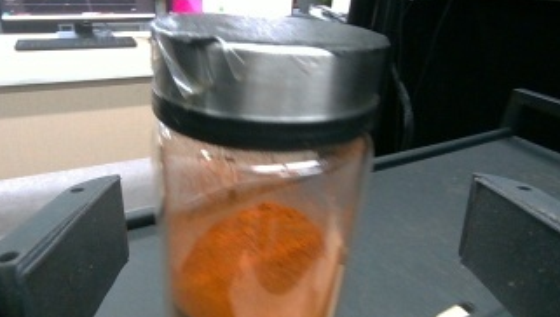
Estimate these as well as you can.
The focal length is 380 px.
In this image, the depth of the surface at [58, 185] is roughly 143cm.
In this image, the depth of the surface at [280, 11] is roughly 189cm.
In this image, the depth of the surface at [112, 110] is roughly 139cm.
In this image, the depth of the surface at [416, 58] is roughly 125cm.
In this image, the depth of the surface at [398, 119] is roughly 133cm.
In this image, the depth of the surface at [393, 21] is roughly 103cm.
